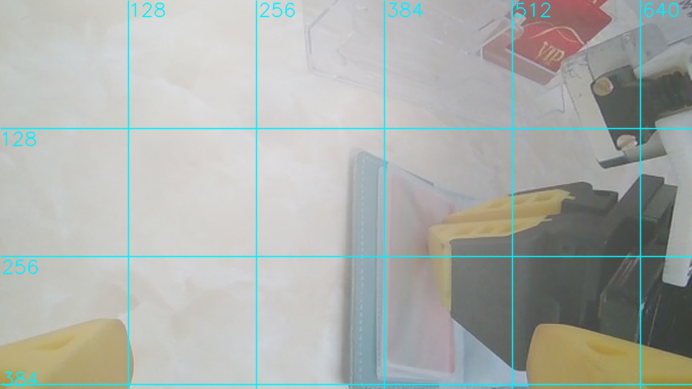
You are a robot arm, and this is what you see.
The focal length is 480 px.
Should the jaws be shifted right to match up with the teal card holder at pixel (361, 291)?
yep

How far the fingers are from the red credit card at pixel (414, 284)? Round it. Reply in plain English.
About 13 centimetres straight-line.

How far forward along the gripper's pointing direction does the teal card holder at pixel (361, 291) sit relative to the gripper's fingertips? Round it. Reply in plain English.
Around 9 centimetres to go.

